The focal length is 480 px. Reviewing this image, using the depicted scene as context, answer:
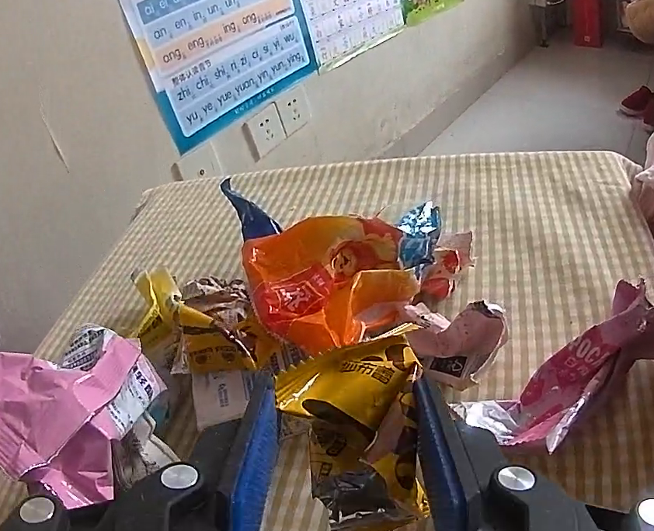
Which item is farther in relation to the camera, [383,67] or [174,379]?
[383,67]

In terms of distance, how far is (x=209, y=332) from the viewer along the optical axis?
0.258m

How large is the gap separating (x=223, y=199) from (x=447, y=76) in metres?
1.184

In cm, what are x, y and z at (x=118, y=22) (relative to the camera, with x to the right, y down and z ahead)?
(-33.7, -39.0, 64.3)

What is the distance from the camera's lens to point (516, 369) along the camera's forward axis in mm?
269

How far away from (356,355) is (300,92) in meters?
0.954

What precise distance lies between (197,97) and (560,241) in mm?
685

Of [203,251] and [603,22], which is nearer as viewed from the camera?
[203,251]

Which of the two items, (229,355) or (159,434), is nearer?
(229,355)

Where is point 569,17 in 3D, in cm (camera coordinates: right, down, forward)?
(118.3, -123.3, 190.5)

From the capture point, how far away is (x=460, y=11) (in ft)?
4.609

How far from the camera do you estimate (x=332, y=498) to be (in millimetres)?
123

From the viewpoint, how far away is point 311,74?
998 millimetres

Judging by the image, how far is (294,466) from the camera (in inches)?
10.17

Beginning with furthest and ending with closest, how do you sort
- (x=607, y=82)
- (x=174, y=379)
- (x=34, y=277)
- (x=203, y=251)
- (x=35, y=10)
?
(x=607, y=82) → (x=34, y=277) → (x=35, y=10) → (x=203, y=251) → (x=174, y=379)

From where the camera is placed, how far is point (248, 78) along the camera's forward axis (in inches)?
34.56

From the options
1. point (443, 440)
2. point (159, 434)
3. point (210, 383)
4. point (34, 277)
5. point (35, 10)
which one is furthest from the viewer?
point (34, 277)

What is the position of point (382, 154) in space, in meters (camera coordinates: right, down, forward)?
(0.150, -0.301, 1.269)

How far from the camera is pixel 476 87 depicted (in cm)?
158.0

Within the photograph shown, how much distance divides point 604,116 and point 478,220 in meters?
1.328

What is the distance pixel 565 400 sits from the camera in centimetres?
23.0

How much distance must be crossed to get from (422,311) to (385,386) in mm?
165

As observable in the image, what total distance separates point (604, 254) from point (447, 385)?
0.164 m
